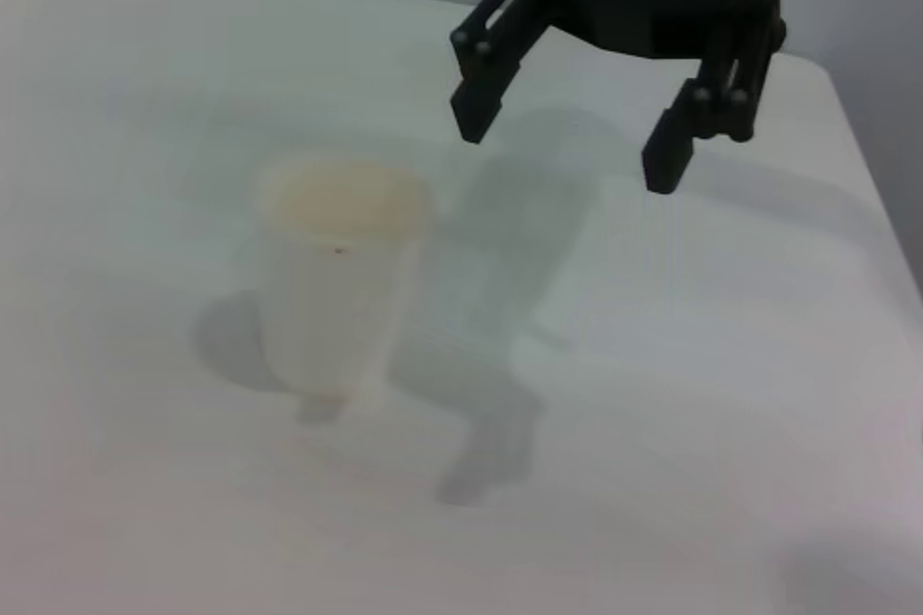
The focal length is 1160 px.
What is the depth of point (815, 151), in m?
0.72
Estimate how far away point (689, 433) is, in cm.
47.2
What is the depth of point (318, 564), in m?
0.39
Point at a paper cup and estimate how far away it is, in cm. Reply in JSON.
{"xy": [335, 275], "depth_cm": 42.7}
